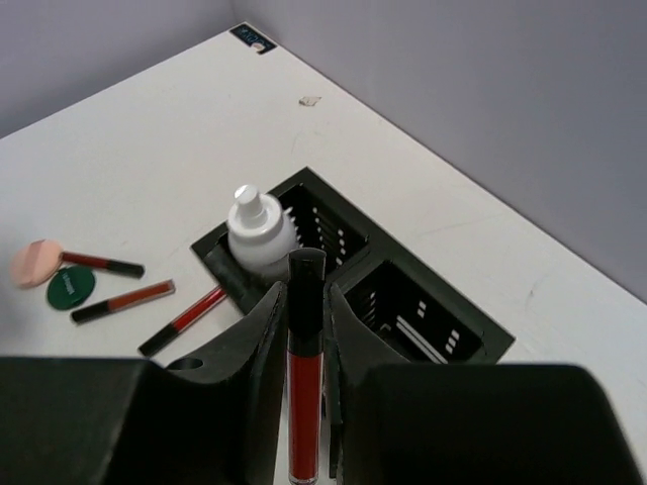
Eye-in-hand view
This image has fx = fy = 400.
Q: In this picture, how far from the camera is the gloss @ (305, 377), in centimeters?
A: 14.1 centimetres.
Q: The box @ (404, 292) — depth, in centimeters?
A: 26.1 centimetres.
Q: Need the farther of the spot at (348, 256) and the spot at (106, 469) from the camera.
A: The spot at (348, 256).
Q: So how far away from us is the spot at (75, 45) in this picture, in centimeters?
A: 60.5 centimetres.
